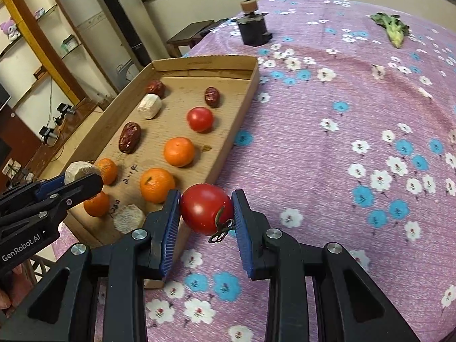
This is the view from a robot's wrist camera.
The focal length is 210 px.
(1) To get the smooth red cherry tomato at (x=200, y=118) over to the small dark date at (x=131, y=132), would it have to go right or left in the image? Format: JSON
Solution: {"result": "left"}
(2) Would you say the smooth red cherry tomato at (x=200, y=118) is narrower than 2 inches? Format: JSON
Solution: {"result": true}
